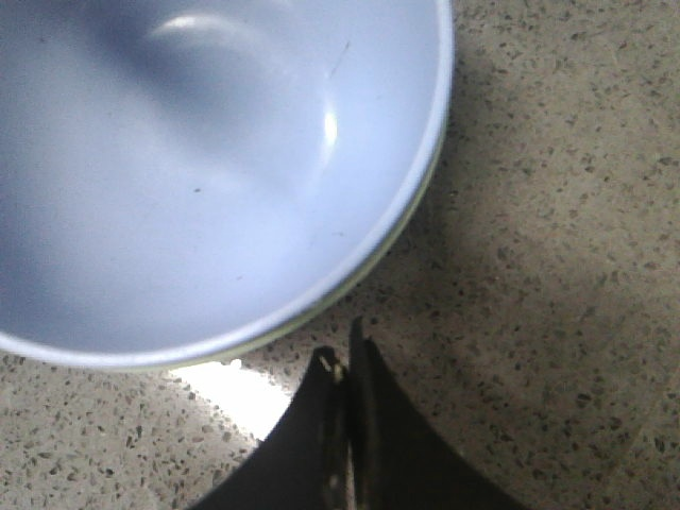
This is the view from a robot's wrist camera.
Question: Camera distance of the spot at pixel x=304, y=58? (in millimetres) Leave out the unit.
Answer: 166

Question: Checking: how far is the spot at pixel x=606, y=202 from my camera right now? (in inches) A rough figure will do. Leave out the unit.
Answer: 6

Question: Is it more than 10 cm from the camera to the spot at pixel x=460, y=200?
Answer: yes

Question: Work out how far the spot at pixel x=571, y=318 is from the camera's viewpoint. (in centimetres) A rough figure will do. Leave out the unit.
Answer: 16

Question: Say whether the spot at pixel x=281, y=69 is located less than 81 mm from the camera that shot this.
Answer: no

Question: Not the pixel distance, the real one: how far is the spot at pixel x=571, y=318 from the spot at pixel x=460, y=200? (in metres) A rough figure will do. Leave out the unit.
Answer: 0.05

